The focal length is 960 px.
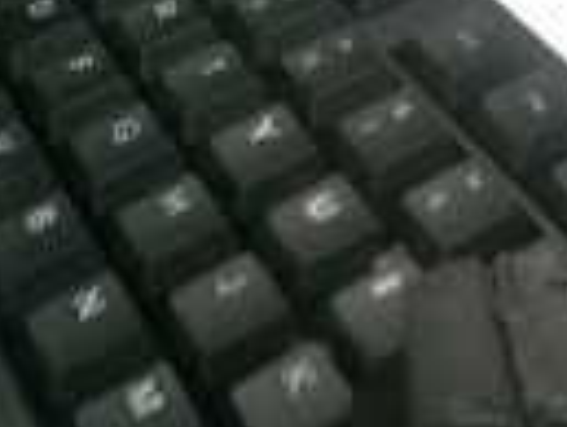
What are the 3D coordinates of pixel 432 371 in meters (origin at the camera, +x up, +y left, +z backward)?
(-0.014, -0.013, -0.083)

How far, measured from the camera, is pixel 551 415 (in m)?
0.074

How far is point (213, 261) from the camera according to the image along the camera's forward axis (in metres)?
0.148

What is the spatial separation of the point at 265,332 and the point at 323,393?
0.043 feet

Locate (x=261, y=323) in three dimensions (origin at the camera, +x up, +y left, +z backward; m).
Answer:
(-0.016, 0.003, -0.137)

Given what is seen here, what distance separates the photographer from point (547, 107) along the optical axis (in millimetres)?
154

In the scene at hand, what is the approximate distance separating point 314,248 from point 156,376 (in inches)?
1.16

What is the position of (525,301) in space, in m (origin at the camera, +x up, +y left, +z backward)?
(-0.009, -0.024, -0.094)

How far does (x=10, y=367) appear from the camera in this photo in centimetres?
14.2

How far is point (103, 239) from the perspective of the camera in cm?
15.7

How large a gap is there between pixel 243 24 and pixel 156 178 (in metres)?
0.036

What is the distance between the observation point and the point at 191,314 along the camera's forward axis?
0.139 meters

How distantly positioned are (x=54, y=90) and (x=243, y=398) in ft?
0.235

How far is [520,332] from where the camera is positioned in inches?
3.46

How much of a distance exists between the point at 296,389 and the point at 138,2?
91 millimetres

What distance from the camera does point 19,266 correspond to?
0.492 ft

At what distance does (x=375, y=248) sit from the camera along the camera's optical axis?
0.144m
